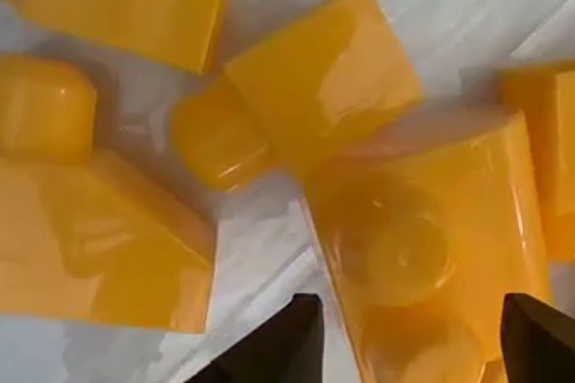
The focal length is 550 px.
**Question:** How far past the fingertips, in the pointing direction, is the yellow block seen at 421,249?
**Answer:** 11 millimeters forward.

